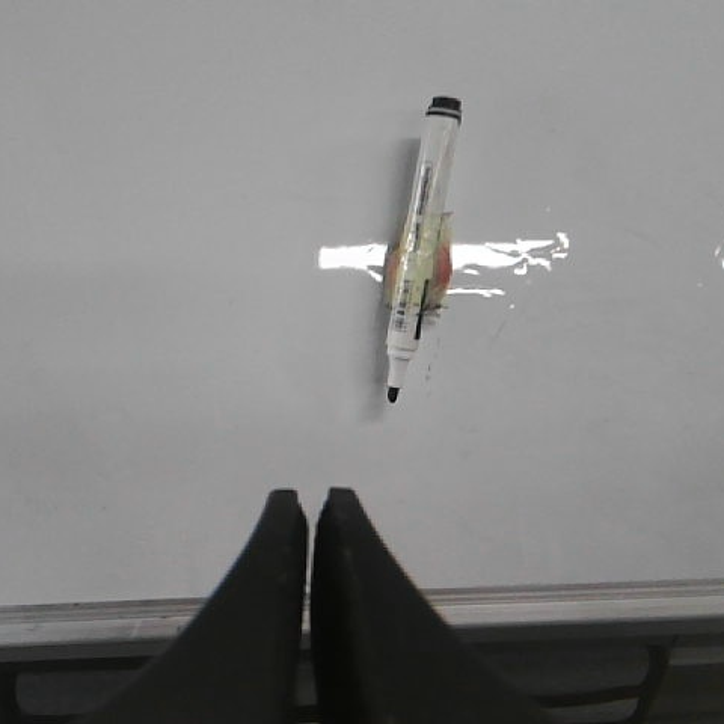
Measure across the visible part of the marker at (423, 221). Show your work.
Real span ≈ 13.6 cm
Edges: (390, 402), (446, 97)
Span in the image = √((446 − 390)² + (402 − 97)²) = 310 px
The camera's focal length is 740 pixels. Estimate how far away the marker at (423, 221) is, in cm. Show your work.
Distance from the camera = focal length × real span / span in the image = 740 × 13.6 / 310 = 32.5 cm
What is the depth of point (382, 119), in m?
0.34
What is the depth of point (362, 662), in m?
0.07
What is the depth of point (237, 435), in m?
0.35
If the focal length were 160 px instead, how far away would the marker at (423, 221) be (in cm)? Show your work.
Distance from the camera = focal length × real span / span in the image = 160 × 13.6 / 310 = 7.0 cm
